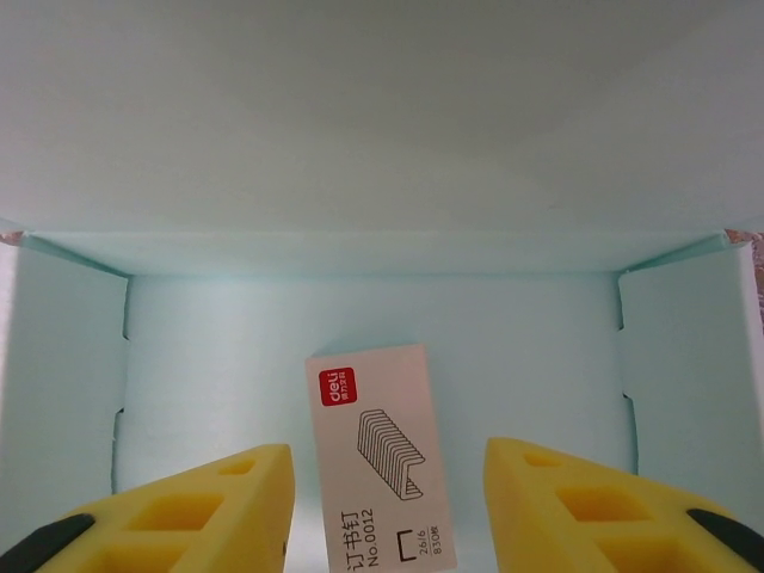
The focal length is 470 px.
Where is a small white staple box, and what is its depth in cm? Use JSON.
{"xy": [375, 460], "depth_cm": 11.1}
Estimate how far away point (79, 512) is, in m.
0.066
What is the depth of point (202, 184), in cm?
8.0
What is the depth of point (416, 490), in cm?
11.1
